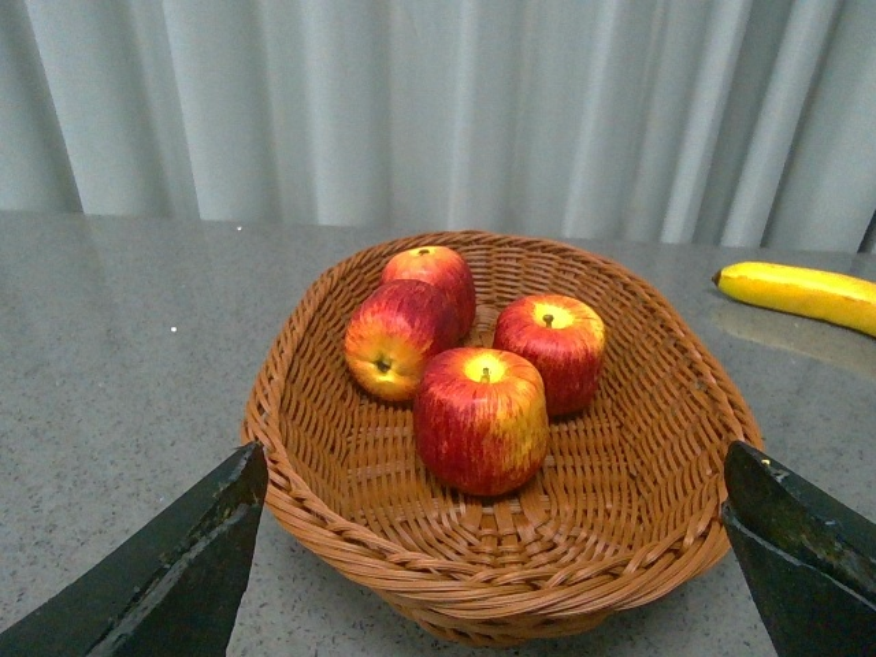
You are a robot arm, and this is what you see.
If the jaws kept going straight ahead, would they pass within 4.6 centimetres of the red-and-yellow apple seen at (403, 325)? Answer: nope
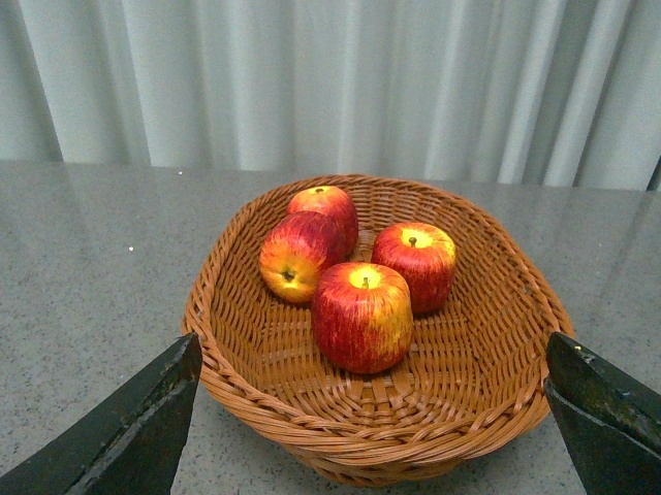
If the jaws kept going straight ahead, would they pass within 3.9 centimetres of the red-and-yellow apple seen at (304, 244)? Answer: nope
